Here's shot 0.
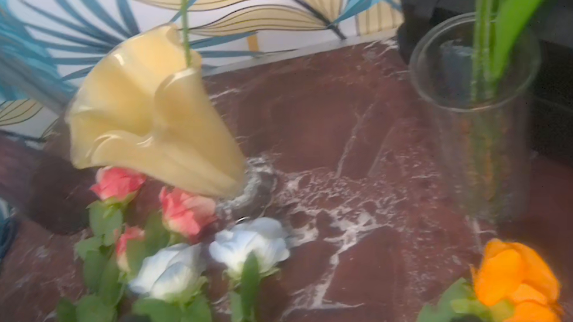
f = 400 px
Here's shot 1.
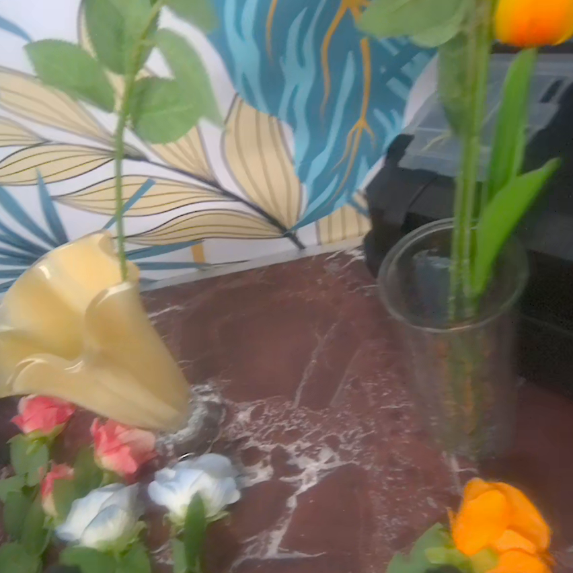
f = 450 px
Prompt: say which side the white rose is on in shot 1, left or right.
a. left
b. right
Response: a

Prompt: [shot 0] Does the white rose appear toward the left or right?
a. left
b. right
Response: a

